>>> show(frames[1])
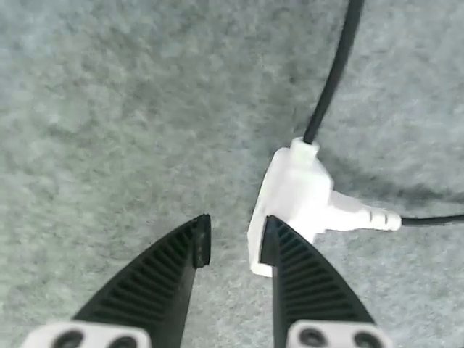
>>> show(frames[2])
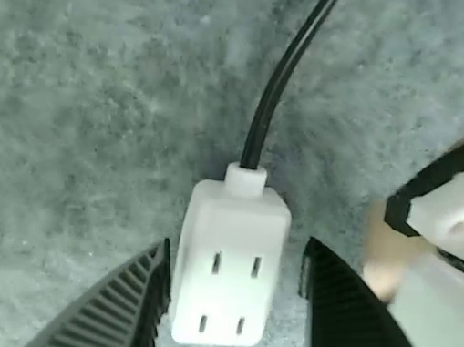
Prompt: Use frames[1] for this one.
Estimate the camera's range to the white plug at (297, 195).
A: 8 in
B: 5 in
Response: B

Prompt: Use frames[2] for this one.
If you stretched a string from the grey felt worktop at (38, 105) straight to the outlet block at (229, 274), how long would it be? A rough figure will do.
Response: 3 in

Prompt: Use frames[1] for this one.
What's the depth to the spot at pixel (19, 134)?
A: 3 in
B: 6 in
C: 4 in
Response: B

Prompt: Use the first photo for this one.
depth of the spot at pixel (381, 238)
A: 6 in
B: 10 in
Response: A

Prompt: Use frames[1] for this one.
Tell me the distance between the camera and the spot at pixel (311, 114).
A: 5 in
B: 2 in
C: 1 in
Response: A

